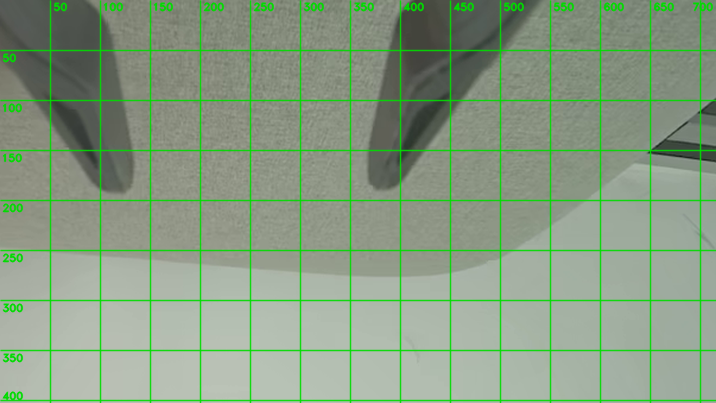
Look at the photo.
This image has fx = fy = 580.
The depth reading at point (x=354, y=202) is 41 cm.
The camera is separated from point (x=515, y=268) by 79 cm.
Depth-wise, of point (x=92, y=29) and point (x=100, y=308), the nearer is point (x=92, y=29).
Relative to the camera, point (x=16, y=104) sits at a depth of 28 cm.
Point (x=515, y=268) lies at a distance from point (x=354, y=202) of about 44 cm.
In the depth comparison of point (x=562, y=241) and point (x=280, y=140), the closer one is point (x=280, y=140).
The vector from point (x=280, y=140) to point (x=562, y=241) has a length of 60 cm.
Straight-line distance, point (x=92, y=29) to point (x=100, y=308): 61 cm.
